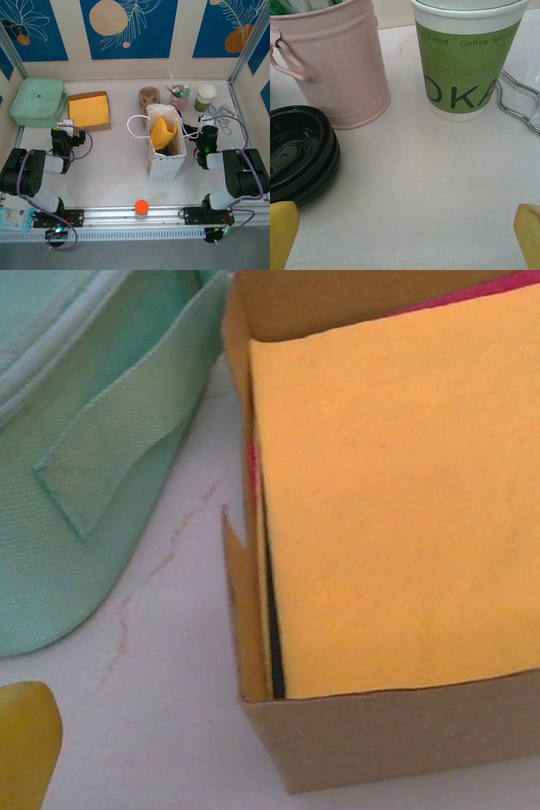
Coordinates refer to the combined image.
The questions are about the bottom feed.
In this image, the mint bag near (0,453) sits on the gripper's left.
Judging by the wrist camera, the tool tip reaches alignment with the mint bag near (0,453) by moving up.
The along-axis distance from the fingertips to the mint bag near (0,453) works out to 0.07 m.
